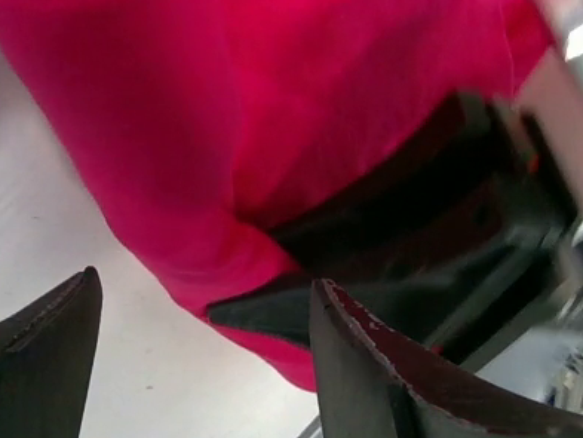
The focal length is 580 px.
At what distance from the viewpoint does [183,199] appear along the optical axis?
0.179 meters

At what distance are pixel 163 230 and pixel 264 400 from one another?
0.200 meters

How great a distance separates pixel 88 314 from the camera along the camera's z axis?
5.14 inches

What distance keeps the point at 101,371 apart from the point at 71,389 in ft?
0.438

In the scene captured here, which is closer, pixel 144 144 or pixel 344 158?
pixel 144 144

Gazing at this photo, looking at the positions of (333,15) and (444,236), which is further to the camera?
(333,15)

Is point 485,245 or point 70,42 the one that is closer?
point 70,42

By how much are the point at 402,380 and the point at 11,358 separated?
0.059 metres

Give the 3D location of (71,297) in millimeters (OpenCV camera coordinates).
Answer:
(-47, 17, 120)

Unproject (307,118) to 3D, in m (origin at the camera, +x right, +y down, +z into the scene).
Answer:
(0.006, -0.042, 0.246)

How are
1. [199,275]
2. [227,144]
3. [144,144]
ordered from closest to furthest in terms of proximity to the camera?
[144,144], [227,144], [199,275]

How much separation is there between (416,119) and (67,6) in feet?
0.666

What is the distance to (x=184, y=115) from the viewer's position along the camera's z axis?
161 mm

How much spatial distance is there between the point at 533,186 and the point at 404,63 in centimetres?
11.0

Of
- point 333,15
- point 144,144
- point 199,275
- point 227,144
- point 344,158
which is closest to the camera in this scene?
point 144,144

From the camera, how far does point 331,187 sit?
27.5 cm

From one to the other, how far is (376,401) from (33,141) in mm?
139

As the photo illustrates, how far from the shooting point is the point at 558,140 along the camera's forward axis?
0.616 ft

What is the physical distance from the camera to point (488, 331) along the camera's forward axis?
0.205m

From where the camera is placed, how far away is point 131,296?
23.6 cm

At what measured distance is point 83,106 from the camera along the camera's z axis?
0.484ft

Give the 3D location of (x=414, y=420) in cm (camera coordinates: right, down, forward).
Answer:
(1.4, 2.4, 7.1)

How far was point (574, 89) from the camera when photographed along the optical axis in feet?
0.594
